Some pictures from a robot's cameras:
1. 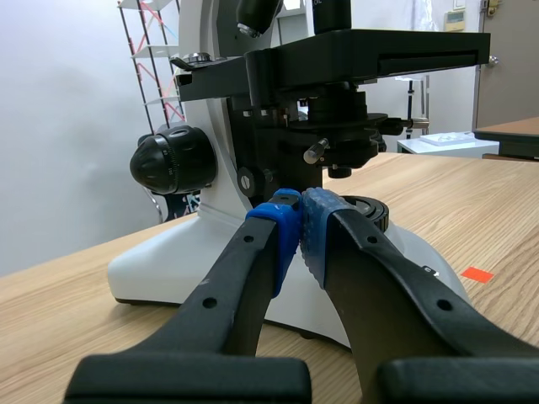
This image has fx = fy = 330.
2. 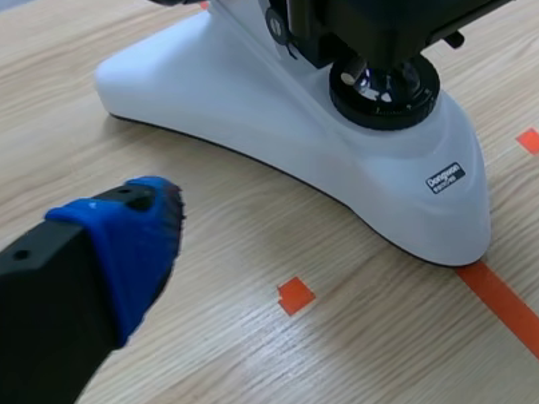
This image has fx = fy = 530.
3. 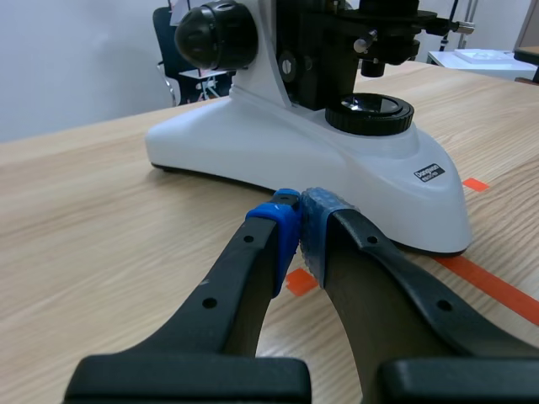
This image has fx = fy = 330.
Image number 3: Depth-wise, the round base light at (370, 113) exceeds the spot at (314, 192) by 0.11 m.
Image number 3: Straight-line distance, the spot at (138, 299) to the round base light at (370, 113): 0.20 m.
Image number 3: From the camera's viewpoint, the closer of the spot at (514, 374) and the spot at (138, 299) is the spot at (514, 374).
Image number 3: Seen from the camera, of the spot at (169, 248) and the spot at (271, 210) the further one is the spot at (169, 248).
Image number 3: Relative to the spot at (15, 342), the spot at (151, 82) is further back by 1.15 m.
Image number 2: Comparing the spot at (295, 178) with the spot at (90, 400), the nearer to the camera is the spot at (90, 400).
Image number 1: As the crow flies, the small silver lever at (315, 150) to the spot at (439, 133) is 2.15 m.
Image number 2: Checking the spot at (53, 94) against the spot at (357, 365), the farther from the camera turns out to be the spot at (53, 94).
